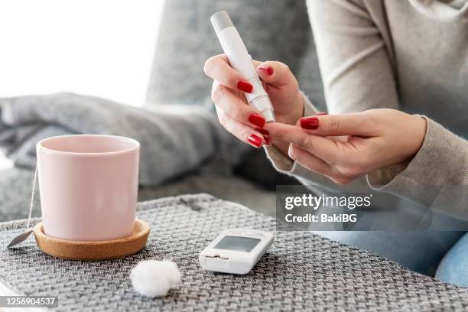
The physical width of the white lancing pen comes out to 1.9 centimeters.
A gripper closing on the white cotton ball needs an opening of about 3.9 centimeters.
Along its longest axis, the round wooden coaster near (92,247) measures 8.9 centimeters.
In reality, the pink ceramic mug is 8.9 centimeters wide.
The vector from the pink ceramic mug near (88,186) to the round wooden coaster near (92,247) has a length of 5.2 centimeters.
